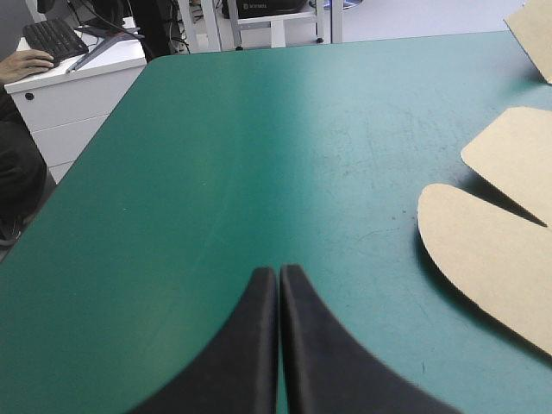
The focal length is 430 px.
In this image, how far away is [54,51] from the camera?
4.434 feet

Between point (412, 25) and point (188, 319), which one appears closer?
point (188, 319)

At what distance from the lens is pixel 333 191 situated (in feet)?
1.34

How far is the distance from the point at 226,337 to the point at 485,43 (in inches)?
26.41

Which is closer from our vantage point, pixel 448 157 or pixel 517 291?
pixel 517 291

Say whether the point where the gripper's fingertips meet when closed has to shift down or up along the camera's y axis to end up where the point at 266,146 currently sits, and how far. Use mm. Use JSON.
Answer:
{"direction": "up", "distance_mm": 75}

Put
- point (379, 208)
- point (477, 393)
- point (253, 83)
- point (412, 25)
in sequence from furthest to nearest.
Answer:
point (412, 25) → point (253, 83) → point (379, 208) → point (477, 393)

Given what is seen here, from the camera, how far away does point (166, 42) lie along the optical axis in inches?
55.83

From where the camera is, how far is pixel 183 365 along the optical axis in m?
0.29

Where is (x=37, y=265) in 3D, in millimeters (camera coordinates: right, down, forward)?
(-202, 69, 370)

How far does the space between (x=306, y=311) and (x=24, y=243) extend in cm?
38.2

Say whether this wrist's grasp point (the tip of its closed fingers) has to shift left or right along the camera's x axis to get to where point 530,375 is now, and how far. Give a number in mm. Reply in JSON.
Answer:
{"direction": "right", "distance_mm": 156}

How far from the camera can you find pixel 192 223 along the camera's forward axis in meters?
0.39

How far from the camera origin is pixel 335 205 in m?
0.39

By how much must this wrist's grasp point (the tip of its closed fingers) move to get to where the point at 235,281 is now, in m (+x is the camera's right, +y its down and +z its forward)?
(-0.031, 0.046, 0.218)

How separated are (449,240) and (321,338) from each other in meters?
0.30

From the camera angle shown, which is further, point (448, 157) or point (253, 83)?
point (253, 83)

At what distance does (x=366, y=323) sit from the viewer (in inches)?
11.82

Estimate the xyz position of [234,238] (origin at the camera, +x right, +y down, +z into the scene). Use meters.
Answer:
(-0.033, 0.047, 0.374)

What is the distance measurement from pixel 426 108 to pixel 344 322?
0.31 meters

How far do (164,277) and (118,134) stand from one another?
24.4 centimetres

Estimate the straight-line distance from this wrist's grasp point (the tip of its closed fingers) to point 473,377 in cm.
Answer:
21.0

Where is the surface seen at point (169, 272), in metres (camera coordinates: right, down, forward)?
(-0.084, 0.073, 0.351)

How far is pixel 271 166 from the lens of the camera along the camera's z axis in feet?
1.47

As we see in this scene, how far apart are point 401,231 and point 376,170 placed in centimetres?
8.5

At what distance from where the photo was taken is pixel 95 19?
5.020 feet

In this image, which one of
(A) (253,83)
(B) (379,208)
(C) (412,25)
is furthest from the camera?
(C) (412,25)
